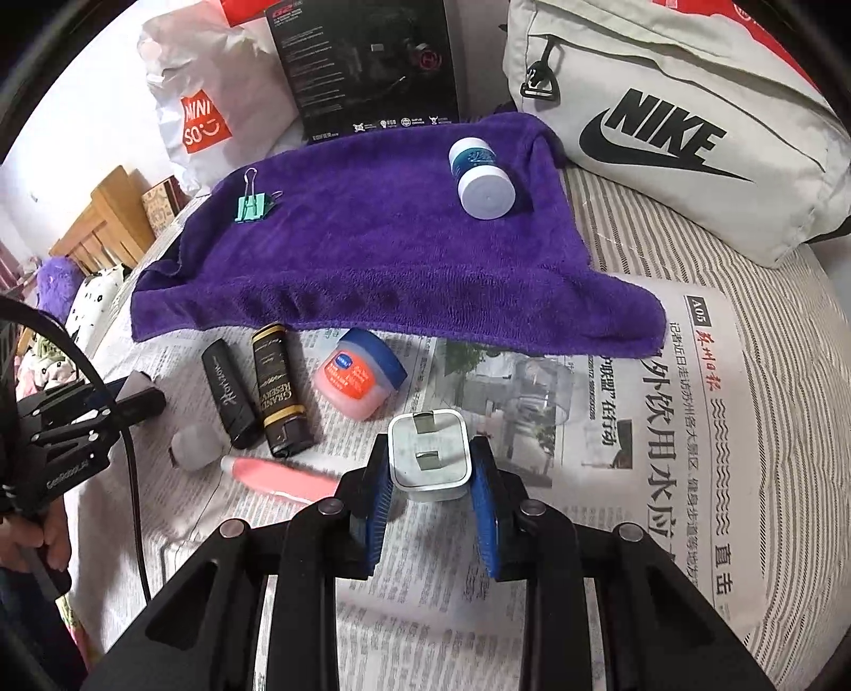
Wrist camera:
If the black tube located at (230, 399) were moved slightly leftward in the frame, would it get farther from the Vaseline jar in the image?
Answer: Yes.
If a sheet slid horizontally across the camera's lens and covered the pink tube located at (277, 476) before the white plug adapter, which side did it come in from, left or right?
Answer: Left.
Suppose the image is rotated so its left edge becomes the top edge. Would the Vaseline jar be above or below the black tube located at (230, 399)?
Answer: Below.
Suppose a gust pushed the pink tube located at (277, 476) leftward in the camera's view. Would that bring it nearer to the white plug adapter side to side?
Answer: No.
